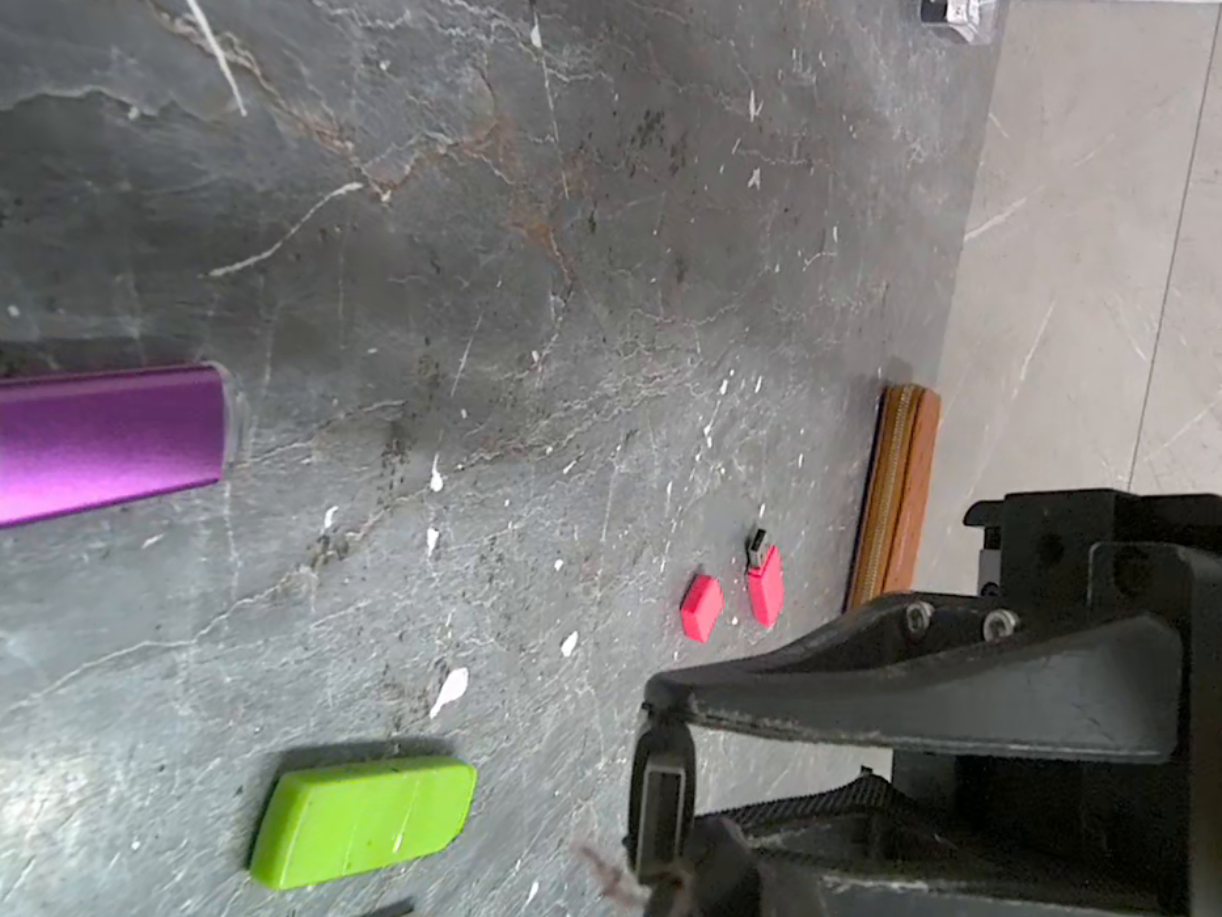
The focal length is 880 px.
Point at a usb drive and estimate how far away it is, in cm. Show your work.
Location: (76, 442)
Edge pixels: (17, 378), (28, 522)
Span in the image = √((28 - 17)² + (522 - 378)²) = 144 px
Real span ≈ 1.7 cm
Depth = focal length · real span / span in the image = 880 · 1.7 / 144 = 10.4 cm
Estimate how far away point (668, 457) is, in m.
0.30
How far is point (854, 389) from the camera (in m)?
0.52
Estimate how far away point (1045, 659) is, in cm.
13.2
